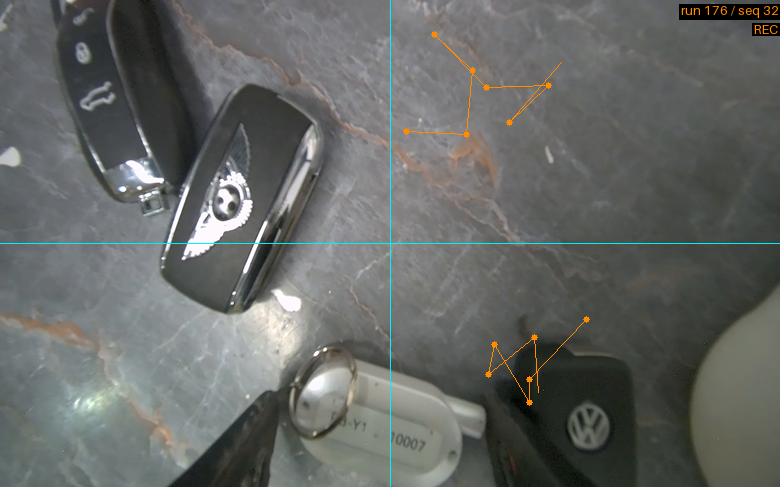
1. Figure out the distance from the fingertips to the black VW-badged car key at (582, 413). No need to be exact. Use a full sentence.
The distance from the fingertips to the black VW-badged car key at (582, 413) is 60 millimeters.
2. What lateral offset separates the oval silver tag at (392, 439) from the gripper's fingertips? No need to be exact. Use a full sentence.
With respect to the gripper tips, the lateral displacement of the oval silver tag at (392, 439) is 3 millimeters to the right.
